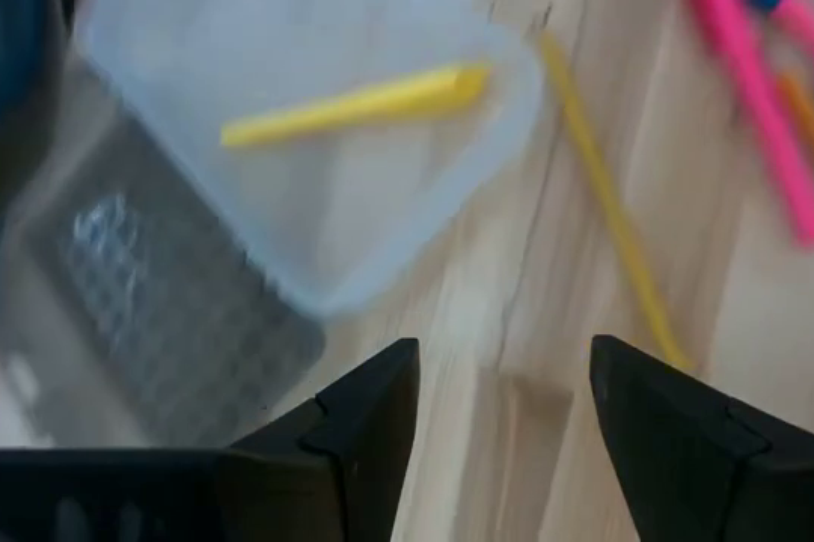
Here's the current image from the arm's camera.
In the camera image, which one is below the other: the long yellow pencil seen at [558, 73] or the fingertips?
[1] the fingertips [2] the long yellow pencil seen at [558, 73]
[1]
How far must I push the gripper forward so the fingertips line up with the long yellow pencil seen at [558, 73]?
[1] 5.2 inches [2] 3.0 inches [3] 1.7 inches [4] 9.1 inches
[1]
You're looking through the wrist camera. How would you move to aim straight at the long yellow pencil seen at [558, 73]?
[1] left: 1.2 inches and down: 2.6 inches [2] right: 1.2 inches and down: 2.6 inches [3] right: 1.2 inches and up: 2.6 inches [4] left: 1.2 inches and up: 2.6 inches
[3]
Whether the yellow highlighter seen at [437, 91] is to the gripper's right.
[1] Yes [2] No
[2]
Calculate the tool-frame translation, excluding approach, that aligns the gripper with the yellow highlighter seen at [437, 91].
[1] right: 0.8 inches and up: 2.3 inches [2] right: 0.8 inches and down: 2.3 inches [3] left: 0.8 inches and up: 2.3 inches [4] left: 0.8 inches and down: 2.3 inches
[3]
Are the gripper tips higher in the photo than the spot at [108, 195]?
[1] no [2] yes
[1]
